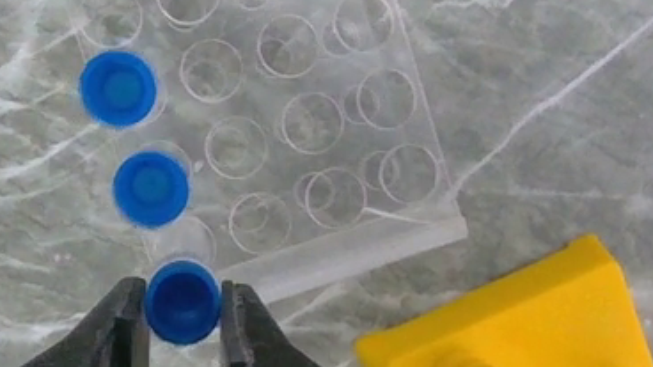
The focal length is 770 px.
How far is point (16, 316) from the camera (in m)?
0.212
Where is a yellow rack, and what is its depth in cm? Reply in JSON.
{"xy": [513, 323], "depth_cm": 21.0}
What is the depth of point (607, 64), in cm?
22.6
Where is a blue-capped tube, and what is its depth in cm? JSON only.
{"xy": [180, 296], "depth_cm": 13.8}
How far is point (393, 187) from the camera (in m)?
0.221
